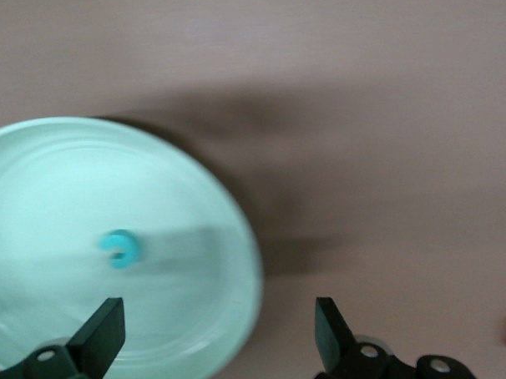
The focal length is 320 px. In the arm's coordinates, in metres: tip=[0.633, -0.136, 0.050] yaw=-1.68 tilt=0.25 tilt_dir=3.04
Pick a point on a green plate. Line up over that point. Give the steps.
Green plate: at (93, 211)
Where the gripper would land: (224, 260)
Gap right in the picture ≈ -0.081 m
Gap up in the picture ≈ 0.030 m
Picture right, in the arm's axes = (cos(yaw), sin(yaw)) = (cos(-1.68), sin(-1.68)) = (-0.109, -0.994)
Picture up, in the arm's axes = (-sin(yaw), cos(yaw)) = (0.994, -0.109)
Move = gap right · picture right + gap up · picture up = -0.081 · (-0.109, -0.994) + 0.030 · (0.994, -0.109) = (0.039, 0.077) m
Target = tip + move = (0.633, -0.136) + (0.039, 0.077) = (0.672, -0.059) m
Length of the move = √(0.039² + 0.077²) = 0.086 m
Lined up before the move (within 0.02 m)? 0.086 ≥ 0.02, so no
